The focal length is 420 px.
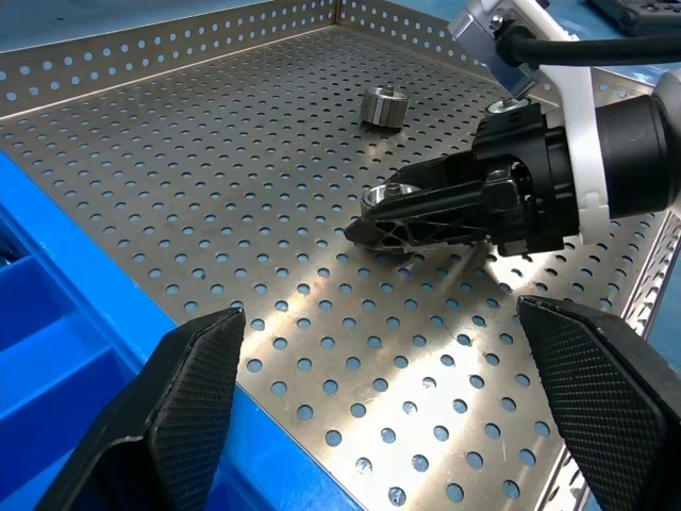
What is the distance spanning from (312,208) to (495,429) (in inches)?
6.02

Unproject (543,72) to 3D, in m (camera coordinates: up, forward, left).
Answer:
(0.072, 0.162, -0.078)

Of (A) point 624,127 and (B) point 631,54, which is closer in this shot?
(B) point 631,54

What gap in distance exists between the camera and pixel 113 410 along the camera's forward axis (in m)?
0.064

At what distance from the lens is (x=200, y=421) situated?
76 mm

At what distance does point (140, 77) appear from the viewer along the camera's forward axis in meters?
0.358

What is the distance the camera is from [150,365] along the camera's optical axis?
7.4cm

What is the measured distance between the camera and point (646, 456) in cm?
6.2

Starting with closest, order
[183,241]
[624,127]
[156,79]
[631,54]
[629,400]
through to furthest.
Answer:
[629,400] < [631,54] < [624,127] < [183,241] < [156,79]

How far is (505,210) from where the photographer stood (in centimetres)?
17.0

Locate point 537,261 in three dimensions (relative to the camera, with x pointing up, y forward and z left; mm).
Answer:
(-2, 238, -112)

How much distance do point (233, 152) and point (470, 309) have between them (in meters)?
0.187

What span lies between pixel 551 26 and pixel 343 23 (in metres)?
0.399

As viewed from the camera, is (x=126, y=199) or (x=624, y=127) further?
(x=126, y=199)

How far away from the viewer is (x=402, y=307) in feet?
0.673

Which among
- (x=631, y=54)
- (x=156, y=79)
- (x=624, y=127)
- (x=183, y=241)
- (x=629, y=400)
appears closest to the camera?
(x=629, y=400)

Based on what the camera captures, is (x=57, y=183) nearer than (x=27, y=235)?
No

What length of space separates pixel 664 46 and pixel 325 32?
16.78 inches

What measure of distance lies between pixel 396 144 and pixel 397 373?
0.193 metres

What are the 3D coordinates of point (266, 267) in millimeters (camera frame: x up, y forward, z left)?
(-5, 216, 38)

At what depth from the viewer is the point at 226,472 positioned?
97 millimetres

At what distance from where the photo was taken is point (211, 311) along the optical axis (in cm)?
19.4

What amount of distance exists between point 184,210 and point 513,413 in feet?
0.651
